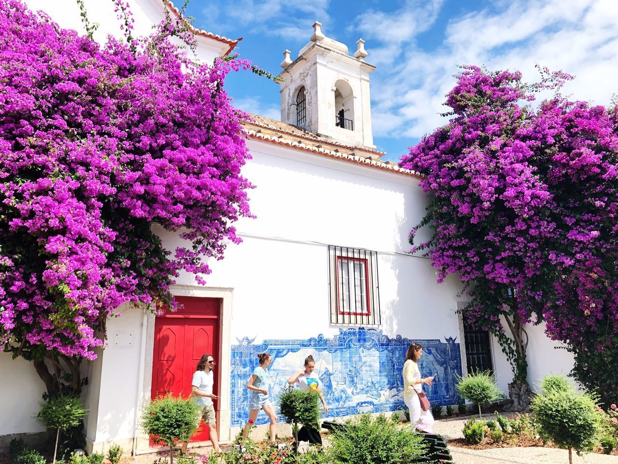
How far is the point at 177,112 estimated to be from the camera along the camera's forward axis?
6984 millimetres

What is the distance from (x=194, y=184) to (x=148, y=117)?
1.21m

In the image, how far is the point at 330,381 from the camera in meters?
8.59

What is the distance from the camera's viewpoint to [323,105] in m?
18.0

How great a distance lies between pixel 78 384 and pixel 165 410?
239 cm

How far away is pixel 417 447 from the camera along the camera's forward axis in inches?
154

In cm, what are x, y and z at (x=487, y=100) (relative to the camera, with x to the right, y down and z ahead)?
(432, -317, 1104)

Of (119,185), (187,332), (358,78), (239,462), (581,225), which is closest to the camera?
(239,462)

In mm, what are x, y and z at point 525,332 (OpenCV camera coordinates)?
(5164, 2406, 10898)

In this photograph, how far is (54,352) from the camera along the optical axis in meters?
6.46

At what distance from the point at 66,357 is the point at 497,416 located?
8238 millimetres

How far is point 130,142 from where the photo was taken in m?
6.53

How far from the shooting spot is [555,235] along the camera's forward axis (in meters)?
9.30

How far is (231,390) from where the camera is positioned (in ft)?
24.6

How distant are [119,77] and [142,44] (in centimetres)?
137

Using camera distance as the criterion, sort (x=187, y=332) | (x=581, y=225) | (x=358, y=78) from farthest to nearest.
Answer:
(x=358, y=78), (x=581, y=225), (x=187, y=332)

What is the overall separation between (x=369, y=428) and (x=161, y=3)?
896cm

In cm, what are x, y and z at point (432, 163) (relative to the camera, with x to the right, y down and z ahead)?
(299, -165, 1104)

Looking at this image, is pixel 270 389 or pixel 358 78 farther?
pixel 358 78

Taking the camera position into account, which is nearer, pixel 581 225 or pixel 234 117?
pixel 234 117

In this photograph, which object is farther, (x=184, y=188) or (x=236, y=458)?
(x=184, y=188)

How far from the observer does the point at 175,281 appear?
23.4 feet

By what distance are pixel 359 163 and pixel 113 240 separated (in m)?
5.62
